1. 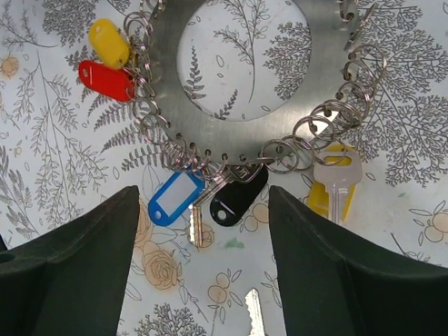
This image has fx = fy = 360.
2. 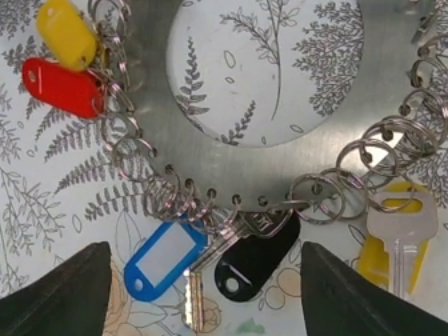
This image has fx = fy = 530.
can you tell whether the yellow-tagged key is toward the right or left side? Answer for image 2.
left

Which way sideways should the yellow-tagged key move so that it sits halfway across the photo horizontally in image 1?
right

